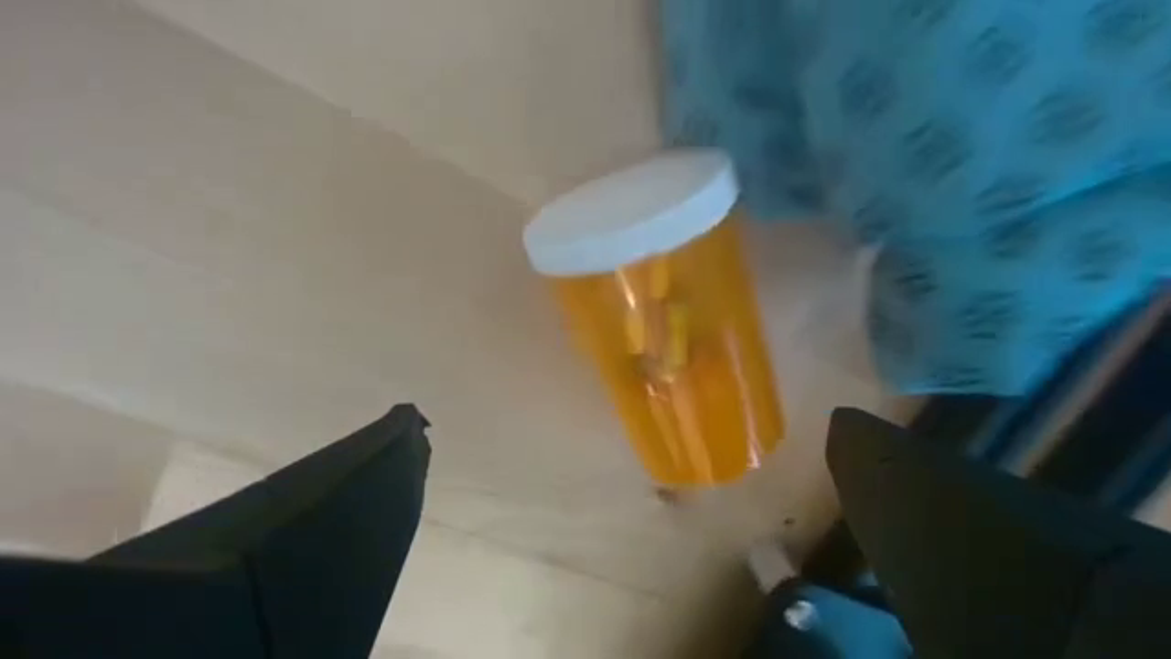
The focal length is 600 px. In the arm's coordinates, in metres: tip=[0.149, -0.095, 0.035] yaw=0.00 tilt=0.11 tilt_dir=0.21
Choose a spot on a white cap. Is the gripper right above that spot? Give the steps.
White cap: pixel (655, 185)
Spot straight below the gripper: (607, 351)
Offset right in the picture ≈ 0.011 m
Offset up in the picture ≈ 0.040 m
Picture right, in the arm's axes = (cos(yaw), sin(yaw)) = (cos(0.00), sin(0.00)) = (1.000, 0.000)
Picture up, in the arm's axes = (-sin(yaw), cos(yaw)) = (0.000, 1.000)
Move = offset right × picture right + offset up × picture up = 0.011 × (1.000, 0.000) + 0.040 × (0.000, 1.000) = (0.011, 0.040) m
Target = tip + move = (0.149, -0.095) + (0.011, 0.040) = (0.160, -0.055) m
Distance to move = √(0.011² + 0.040²) = 0.041 m
Lined up (within 0.02 m)? 0.041 ≥ 0.02, so no
